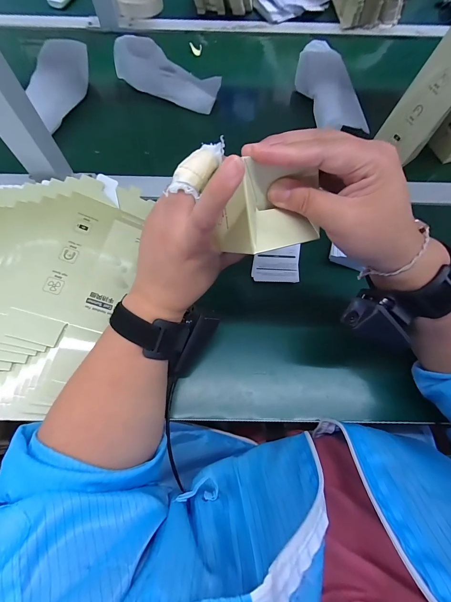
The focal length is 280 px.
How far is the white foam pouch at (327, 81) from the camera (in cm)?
48.6
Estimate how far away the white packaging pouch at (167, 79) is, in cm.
48.5
